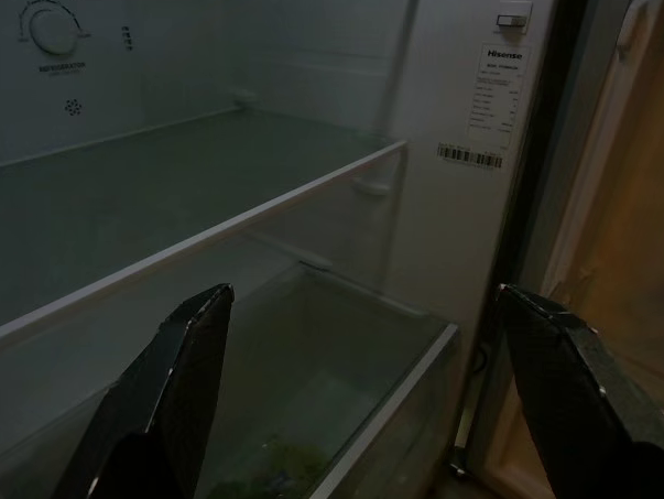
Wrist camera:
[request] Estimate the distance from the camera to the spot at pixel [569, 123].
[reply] Maybe 404 mm.
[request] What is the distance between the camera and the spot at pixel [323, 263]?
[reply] Depth: 633 mm.
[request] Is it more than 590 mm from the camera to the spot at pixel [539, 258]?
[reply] no
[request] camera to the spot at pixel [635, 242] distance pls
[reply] It's 414 mm away.
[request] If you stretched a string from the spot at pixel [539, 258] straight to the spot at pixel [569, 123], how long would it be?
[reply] The distance is about 140 mm.
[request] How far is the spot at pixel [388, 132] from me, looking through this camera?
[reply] Around 505 mm.
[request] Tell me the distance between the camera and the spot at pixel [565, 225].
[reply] Roughly 421 mm from the viewpoint.
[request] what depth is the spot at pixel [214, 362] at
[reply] Its depth is about 93 mm.
